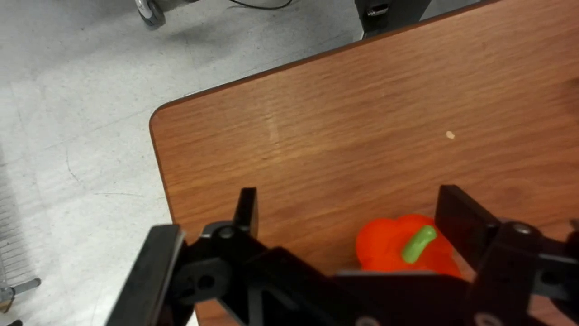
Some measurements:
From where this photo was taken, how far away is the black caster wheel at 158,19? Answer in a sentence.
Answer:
Its depth is about 958 mm.
